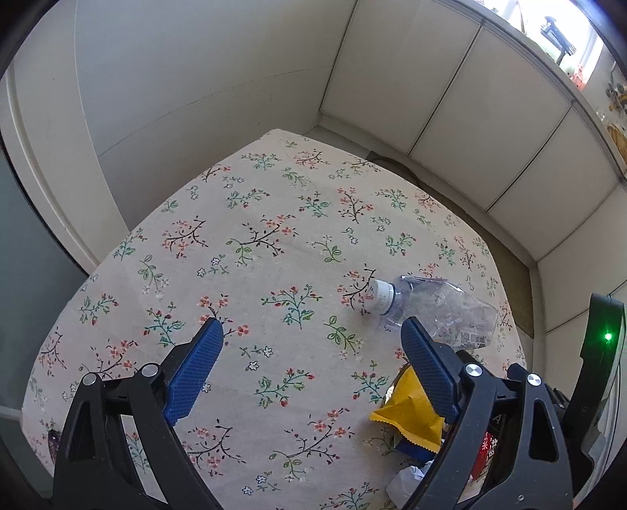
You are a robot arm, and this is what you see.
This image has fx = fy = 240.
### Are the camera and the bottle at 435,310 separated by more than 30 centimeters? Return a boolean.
False

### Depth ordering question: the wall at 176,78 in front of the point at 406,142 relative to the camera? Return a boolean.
True

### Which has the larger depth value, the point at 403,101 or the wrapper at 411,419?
The point at 403,101.

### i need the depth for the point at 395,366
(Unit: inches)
Approximately 8.6 inches.

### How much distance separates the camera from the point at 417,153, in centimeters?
Approximately 79.2 centimeters.

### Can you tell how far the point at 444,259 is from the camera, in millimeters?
Approximately 305 millimeters.

